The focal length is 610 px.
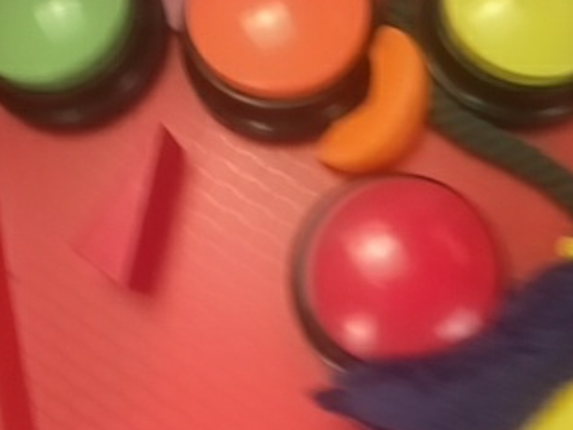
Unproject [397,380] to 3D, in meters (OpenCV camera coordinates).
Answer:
(0.038, 0.056, 0.202)

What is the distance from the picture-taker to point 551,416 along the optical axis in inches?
8.27

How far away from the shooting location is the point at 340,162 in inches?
10.15

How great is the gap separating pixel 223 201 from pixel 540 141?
13.8 centimetres

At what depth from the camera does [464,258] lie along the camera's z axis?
219 mm

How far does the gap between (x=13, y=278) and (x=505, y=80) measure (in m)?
0.220

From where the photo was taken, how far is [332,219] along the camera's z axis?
0.229 meters

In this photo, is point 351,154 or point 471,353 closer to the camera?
point 471,353

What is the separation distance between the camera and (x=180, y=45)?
0.284 metres

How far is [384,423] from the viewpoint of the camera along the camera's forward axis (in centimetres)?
20.2

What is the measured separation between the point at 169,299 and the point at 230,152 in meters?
0.068

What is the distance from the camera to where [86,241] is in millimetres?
242

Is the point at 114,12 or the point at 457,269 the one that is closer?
the point at 457,269

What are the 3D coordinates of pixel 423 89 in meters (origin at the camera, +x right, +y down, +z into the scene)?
(0.054, -0.049, 0.246)

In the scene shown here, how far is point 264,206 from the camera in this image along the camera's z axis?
26.6 centimetres

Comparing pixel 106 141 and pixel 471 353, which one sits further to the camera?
pixel 106 141

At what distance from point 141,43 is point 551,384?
8.42 inches

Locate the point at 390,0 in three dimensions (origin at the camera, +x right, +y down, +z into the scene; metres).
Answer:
(0.045, -0.092, 0.274)

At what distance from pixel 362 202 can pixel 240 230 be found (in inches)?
2.39

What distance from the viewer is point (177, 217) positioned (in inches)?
10.57

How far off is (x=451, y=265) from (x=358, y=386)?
55mm
